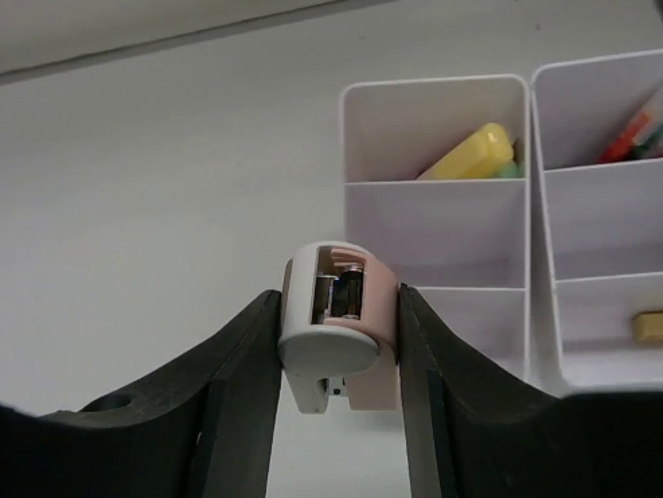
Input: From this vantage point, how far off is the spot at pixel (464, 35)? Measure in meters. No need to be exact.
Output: 0.44
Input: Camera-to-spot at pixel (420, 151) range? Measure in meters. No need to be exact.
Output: 0.31
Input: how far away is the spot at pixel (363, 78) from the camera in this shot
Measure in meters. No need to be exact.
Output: 0.45
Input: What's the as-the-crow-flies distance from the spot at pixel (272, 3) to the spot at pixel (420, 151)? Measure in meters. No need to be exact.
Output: 0.28
